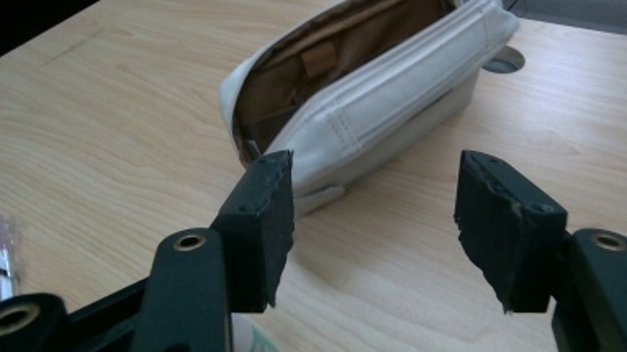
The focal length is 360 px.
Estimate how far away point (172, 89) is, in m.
0.37
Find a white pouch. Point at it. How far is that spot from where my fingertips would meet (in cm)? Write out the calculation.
Where the fingertips would meet: at (374, 176), depth: about 11.2 cm
White pouch: at (346, 90), depth: about 18.7 cm
Ahead = object depth - fingertip depth = 18.7 - 11.2 = 7.5 cm
Right of the fingertips: about -0.9 cm
Down from the fingertips: about -4.0 cm
Distance = sqrt(ahead^2 + right^2 + down^2) = sqrt(7.5^2 + (-0.9)^2 + (-4.0)^2) = 8.5 cm
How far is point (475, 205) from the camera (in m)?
0.09
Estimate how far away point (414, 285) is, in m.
0.22
